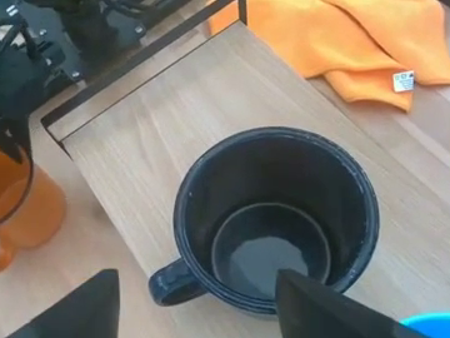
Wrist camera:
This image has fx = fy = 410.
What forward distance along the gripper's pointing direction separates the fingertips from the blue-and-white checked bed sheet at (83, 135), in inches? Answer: This image doesn't seem to have a blue-and-white checked bed sheet in it.
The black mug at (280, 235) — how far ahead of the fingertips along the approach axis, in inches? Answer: Approximately 6.3 inches
